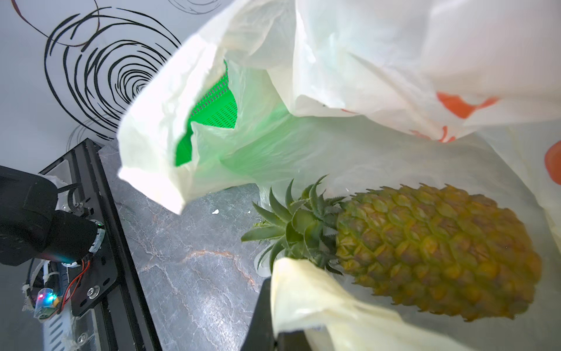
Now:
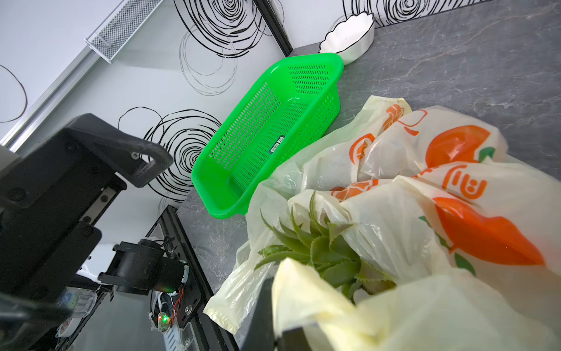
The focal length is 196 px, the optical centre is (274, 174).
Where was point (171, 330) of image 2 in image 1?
[59, 316]
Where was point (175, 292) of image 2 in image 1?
[76, 263]
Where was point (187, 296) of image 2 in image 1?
[95, 272]
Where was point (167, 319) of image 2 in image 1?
[54, 300]
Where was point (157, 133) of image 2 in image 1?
[86, 27]
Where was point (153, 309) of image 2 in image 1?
[32, 280]
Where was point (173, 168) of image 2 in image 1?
[104, 89]
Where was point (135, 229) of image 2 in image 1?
[22, 158]
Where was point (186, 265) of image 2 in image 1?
[101, 228]
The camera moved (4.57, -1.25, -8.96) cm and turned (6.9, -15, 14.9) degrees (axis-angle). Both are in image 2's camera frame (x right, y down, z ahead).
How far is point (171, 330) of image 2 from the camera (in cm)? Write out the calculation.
Same point in image 1: (59, 316)
Lens distortion: small, but non-square pixels can throw off triangulation
Depth: about 39.9 cm
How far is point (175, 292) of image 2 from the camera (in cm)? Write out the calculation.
Same point in image 1: (76, 263)
Lens distortion: small, but non-square pixels can throw off triangulation
Depth: about 43.0 cm
